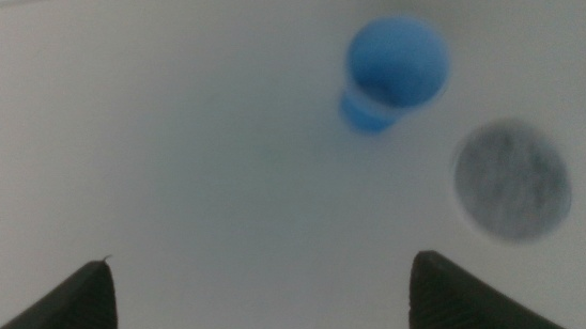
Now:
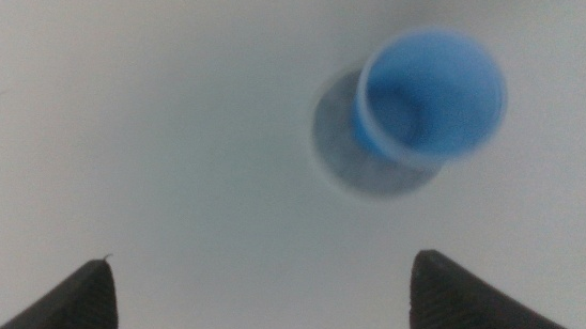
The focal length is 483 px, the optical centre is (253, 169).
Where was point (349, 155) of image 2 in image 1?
[483, 197]
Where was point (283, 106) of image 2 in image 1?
[431, 148]
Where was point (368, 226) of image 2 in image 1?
[494, 260]
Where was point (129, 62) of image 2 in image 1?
[310, 94]
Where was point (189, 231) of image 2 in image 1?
[339, 235]
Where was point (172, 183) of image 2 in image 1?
[330, 193]
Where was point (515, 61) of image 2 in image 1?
out of view
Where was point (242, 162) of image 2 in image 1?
[390, 187]
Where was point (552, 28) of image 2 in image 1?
out of view
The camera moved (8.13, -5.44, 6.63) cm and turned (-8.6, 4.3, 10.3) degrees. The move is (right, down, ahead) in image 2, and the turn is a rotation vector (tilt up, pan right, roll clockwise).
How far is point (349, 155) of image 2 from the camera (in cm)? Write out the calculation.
Match in image 1: (483, 197)
Lens distortion: small
With the camera's turn undone = (483, 197) rotated by (8.6, -4.3, -10.3) degrees = (437, 87)
Parallax in x = 437 - 349 = 88 px
Pixels from centre = 437 - 253 = 184 px
Depth = (focal length * move right - pixels from centre * move ahead) / parallax = (483 * 8.13 - 184 * 6.63) / 88 = (3926.79 - 1219.92) / 88 = 2706.87 / 88 = 30.8 cm
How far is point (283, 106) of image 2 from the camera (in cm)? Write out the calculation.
Match in image 1: (431, 148)
Lens distortion: small
With the camera's turn undone = (431, 148) rotated by (8.6, -4.3, -10.3) degrees = (381, 48)
Parallax in x = 381 - 283 = 98 px
Pixels from centre = 381 - 253 = 128 px
Depth = (focal length * move right - pixels from centre * move ahead) / parallax = (483 * 8.13 - 128 * 6.63) / 98 = (3926.79 - 848.64) / 98 = 3078.15 / 98 = 31.4 cm
